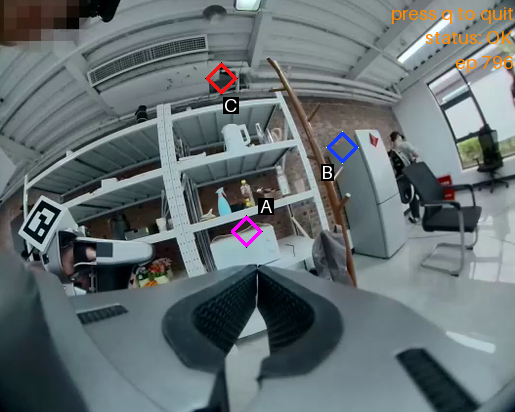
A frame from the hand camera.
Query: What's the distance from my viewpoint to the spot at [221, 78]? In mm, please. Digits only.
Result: 1399
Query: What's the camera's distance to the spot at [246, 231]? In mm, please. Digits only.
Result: 1060
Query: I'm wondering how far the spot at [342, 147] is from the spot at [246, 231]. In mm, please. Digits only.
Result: 1481
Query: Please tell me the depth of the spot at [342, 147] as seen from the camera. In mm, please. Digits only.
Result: 1523
